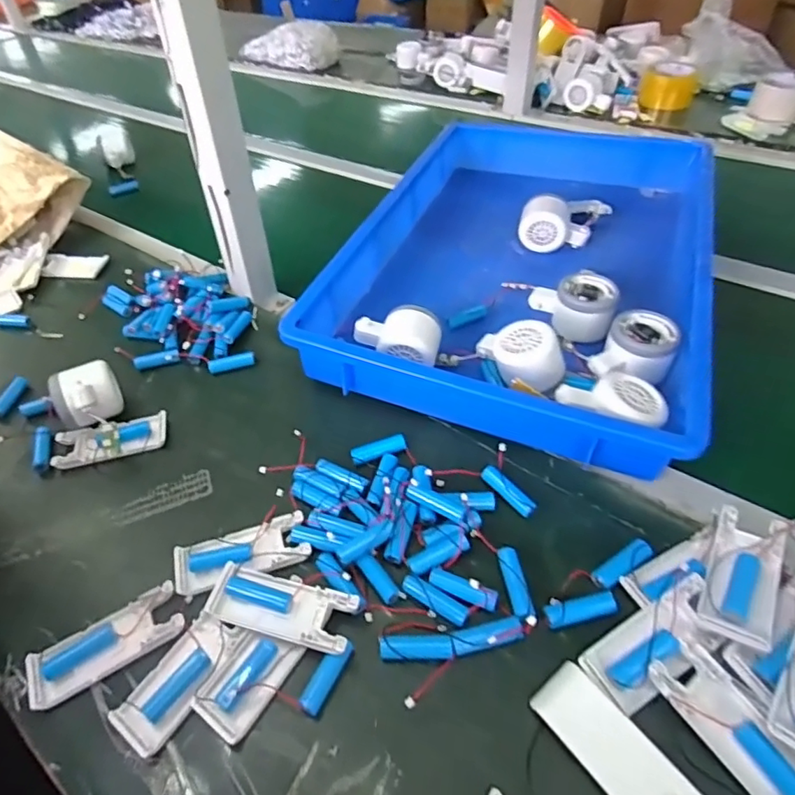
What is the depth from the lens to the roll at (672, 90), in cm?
104.2
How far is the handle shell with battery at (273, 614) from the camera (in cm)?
40.5
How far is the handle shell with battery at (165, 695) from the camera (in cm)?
38.2
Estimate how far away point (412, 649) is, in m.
0.38
